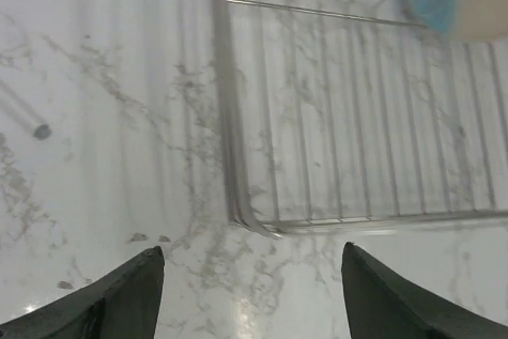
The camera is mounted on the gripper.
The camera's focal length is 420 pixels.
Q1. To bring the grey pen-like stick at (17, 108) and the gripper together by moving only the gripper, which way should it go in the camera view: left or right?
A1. left

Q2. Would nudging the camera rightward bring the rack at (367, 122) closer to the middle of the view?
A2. yes

